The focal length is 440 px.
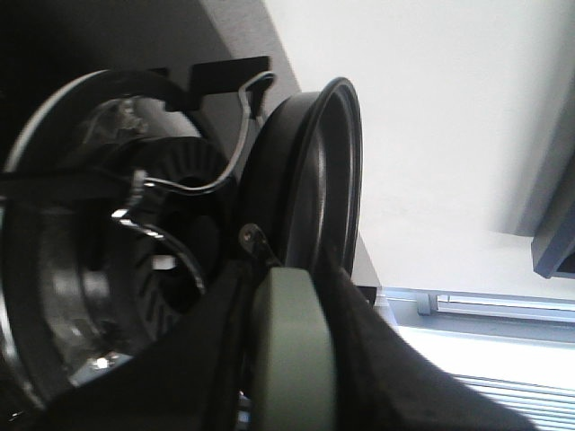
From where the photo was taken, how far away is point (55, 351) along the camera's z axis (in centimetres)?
17.3

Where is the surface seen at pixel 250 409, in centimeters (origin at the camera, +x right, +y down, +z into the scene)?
(-0.7, 3.9, 8.0)

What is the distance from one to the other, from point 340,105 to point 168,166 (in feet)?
0.35

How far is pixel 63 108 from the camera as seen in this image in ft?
0.58

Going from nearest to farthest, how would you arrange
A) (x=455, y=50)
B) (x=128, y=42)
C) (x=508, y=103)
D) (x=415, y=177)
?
(x=128, y=42), (x=455, y=50), (x=508, y=103), (x=415, y=177)

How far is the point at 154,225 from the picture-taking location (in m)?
0.19

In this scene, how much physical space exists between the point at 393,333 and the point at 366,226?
0.74 m

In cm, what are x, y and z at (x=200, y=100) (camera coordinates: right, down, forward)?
(-4.9, -5.3, 24.5)

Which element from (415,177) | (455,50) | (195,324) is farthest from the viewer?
(415,177)

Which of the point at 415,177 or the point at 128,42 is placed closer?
the point at 128,42

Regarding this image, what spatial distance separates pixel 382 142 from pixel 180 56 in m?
0.34

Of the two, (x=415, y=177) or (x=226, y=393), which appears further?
(x=415, y=177)

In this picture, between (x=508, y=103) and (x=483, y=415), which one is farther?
(x=508, y=103)

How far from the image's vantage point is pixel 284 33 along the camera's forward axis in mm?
430

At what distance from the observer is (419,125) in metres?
0.52

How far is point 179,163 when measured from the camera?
0.695 ft

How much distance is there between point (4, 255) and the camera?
0.15 m

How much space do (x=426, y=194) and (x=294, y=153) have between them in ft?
1.78

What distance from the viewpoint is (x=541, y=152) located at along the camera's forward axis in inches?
21.15

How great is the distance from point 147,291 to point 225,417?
0.399 feet

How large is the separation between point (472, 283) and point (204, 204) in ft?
3.04

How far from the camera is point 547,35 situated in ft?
1.26

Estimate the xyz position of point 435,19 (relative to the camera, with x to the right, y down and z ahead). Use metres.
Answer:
(0.128, -0.153, 0.386)
